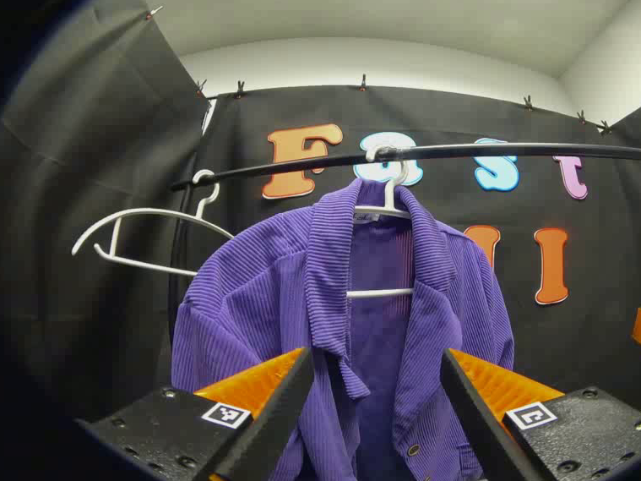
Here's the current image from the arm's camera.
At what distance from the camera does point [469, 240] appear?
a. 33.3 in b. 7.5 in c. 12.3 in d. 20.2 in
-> c
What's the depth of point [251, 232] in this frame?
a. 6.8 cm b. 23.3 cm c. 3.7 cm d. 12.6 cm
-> b
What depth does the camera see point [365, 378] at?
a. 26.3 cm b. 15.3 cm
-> a
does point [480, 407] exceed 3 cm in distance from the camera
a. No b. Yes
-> b
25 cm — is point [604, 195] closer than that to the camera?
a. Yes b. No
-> b
